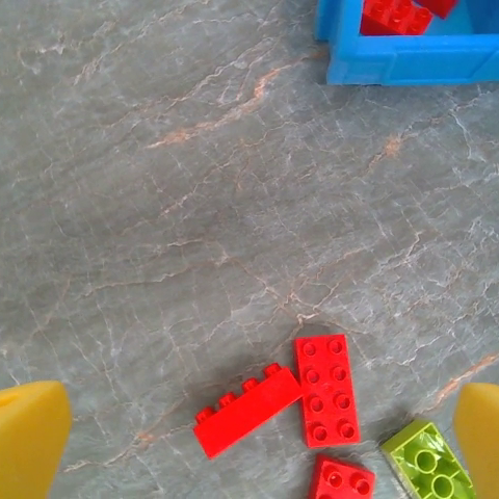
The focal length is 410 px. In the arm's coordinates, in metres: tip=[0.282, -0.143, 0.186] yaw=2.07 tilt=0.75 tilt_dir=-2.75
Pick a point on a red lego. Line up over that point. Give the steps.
Red lego: at (220, 428)
Spot straight below the gripper: (239, 385)
Offset right in the picture ~ -0.010 m
Offset up in the picture ~ -0.022 m
Picture right, in the arm's axes = (cos(yaw), sin(yaw)) = (cos(2.07), sin(2.07)) = (-0.479, 0.878)
Picture up, in the arm's axes = (-sin(yaw), cos(yaw)) = (-0.878, -0.479)
Move = offset right * picture right + offset up * picture up = -0.010 * (-0.479, 0.878) + (-0.022) * (-0.878, -0.479) = (0.024, 0.002) m
New position = tip + move = (0.282, -0.143) + (0.024, 0.002) = (0.306, -0.141) m
Length of the move = sqrt(0.024**2 + 0.002**2) = 0.024 m
Lined up before the move (within 0.02 m)? 0.024 >= 0.02, so no
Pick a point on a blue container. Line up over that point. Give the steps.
Blue container: at (491, 41)
Spot straight below the gripper: (239, 385)
Offset right in the picture ~ 0.172 m
Offset up in the picture ~ 0.223 m
Picture right, in the arm's axes = (cos(yaw), sin(yaw)) = (cos(2.07), sin(2.07)) = (-0.479, 0.878)
Picture up, in the arm's axes = (-sin(yaw), cos(yaw)) = (-0.878, -0.479)
Move = offset right * picture right + offset up * picture up = 0.172 * (-0.479, 0.878) + 0.223 * (-0.878, -0.479) = (-0.278, 0.044) m
New position = tip + move = (0.282, -0.143) + (-0.278, 0.044) = (0.004, -0.099) m
Length of the move = sqrt((-0.278)**2 + 0.044**2) = 0.281 m
Lined up before the move (within 0.02 m)? 0.281 >= 0.02, so no
